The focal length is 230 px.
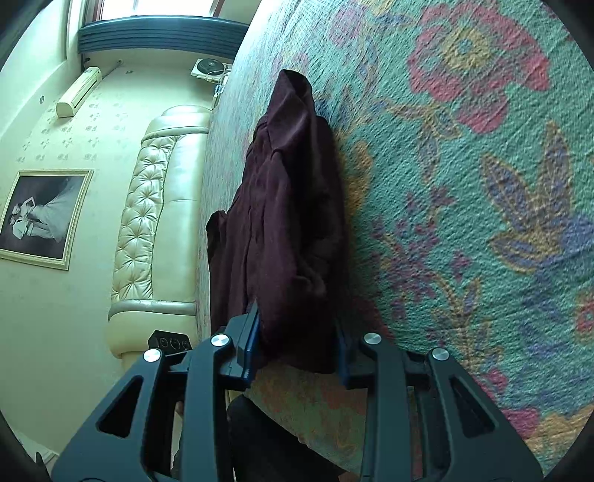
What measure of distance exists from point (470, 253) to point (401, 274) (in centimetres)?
3.7

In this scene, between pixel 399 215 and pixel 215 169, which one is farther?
pixel 215 169

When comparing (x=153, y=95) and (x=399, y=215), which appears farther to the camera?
(x=153, y=95)

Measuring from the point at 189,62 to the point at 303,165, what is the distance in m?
3.264

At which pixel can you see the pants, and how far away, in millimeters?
[282,223], 108 millimeters

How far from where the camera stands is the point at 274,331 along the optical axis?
0.319 ft

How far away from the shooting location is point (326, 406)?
0.131 meters

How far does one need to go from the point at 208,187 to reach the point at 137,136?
1400mm

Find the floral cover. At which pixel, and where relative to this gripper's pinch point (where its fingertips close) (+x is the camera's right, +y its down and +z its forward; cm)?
[464, 185], offset (6.2, -5.7, -6.0)

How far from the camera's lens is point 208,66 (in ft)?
6.316

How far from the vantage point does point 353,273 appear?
0.423 feet

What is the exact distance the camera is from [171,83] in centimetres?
189.6

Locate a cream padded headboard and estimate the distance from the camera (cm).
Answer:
(156, 208), 125.6 cm

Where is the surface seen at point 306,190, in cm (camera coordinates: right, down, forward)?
(0.4, -2.8, 12.9)

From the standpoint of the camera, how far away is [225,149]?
1.991 ft

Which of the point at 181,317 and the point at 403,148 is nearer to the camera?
the point at 403,148

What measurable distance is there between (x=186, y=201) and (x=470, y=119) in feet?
4.810

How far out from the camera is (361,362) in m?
0.075

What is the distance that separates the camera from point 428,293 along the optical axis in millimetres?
85

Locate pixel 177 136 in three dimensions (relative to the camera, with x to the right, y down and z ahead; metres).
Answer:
(-0.932, -0.782, 1.432)
